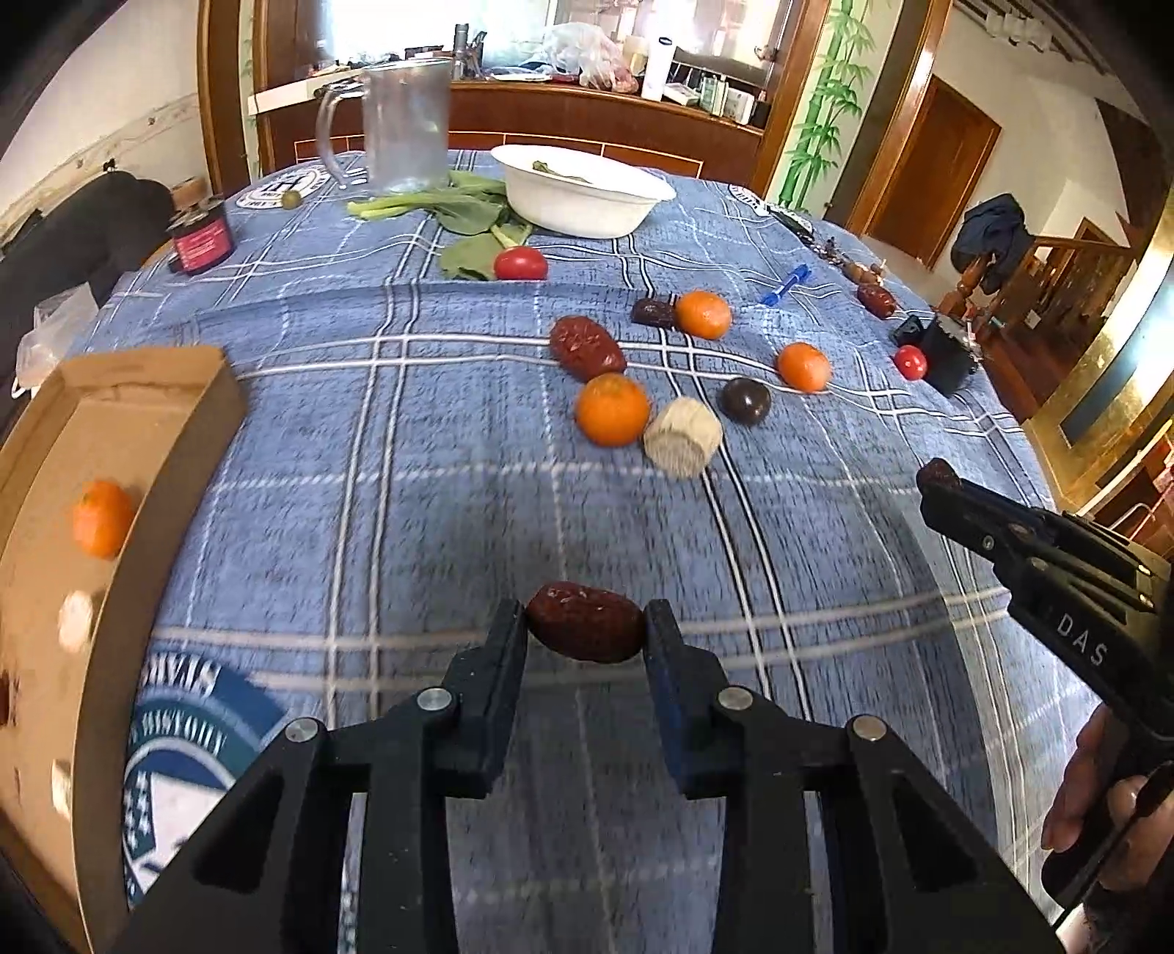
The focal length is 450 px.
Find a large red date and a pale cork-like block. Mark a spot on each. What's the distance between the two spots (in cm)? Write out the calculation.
Large red date: pixel (588, 347), depth ~ 20.8 cm
Pale cork-like block: pixel (683, 437), depth ~ 17.7 cm
Gap across the image ~ 6.1 cm
Depth gap = 20.8 - 17.7 = 3.1 cm
Total distance = sqrt(gap across the image**2 + depth gap**2) = sqrt(6.1**2 + 3.1**2) = 6.8 cm
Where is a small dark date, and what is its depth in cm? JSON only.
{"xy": [654, 312], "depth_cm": 24.8}
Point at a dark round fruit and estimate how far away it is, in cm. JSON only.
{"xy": [745, 401], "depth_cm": 21.5}
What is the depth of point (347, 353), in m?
0.21
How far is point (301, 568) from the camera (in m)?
0.14
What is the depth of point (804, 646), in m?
0.16
